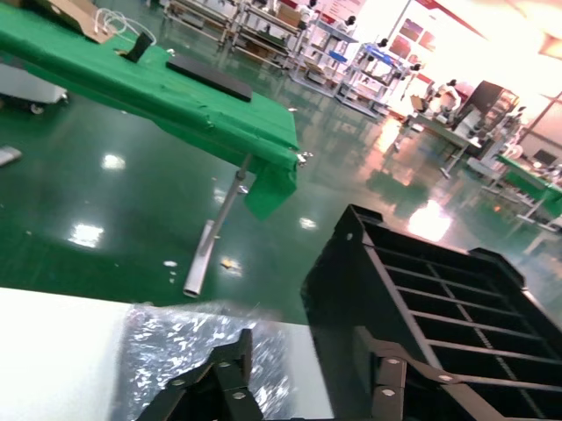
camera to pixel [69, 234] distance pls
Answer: about 1.36 metres
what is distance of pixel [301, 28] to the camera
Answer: about 7.16 metres
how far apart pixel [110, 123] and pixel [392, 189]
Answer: about 2.96 metres
